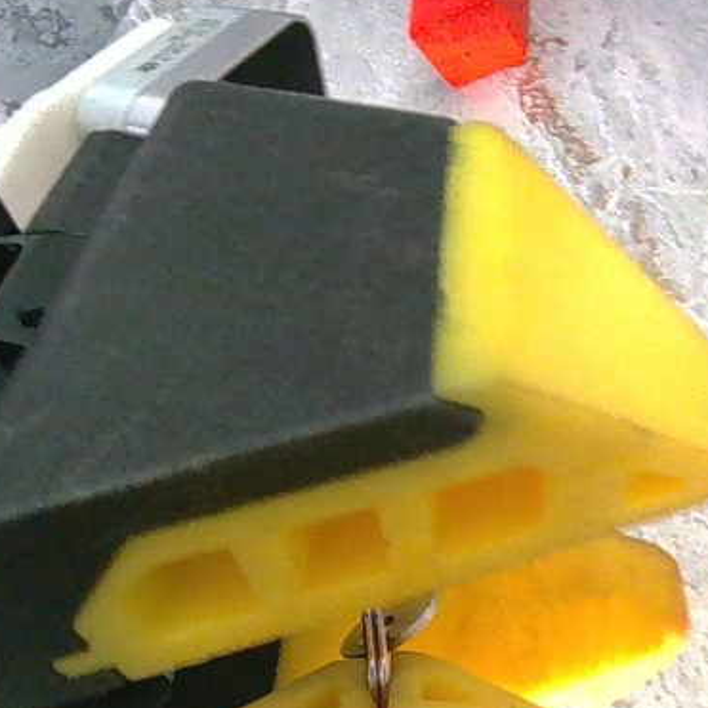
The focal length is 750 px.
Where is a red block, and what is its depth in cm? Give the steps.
Position in the image: (470, 23)
Endpoints: (411, 21), (527, 21)
Size in the image = 527 − 411 = 116 px
True size ≈ 3.8 cm
Depth = focal length × true size ÷ size in the image = 750 × 3.8 ÷ 116 = 24.6 cm
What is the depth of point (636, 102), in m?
0.22
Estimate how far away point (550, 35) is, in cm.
24.3
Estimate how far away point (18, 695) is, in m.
0.06
